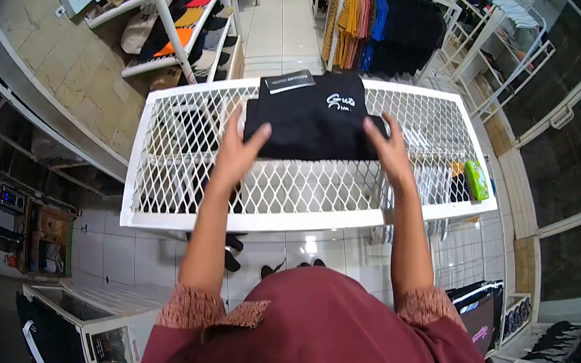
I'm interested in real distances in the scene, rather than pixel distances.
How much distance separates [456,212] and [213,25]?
4.797 feet

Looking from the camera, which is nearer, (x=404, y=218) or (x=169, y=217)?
(x=404, y=218)

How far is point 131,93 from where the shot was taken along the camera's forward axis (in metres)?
0.667

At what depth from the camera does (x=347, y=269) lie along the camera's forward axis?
55.32 inches

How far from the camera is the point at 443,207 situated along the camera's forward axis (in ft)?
1.436

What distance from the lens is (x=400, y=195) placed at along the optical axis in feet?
1.202

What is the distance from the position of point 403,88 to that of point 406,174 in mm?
350

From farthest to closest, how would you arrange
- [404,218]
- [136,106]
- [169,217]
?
[136,106] > [169,217] > [404,218]

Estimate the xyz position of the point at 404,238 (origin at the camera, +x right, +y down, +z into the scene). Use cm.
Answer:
(20.8, 10.5, 36.5)

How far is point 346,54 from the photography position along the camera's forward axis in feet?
5.373

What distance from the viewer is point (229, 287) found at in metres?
1.324

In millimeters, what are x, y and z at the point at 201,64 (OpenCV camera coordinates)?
(-423, -558, 908)

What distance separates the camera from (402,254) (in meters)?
0.366

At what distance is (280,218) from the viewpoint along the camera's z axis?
754mm

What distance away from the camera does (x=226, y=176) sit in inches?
13.70

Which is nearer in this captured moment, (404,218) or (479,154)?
(404,218)

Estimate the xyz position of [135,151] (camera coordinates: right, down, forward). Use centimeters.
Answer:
(-40.2, -7.9, 48.1)

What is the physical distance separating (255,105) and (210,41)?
838 millimetres

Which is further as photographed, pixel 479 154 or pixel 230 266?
pixel 230 266

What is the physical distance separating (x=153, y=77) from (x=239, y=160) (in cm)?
74.7

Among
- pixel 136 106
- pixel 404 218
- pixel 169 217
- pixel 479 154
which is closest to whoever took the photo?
pixel 404 218

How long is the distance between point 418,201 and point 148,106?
700 mm

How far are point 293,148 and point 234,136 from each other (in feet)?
0.395
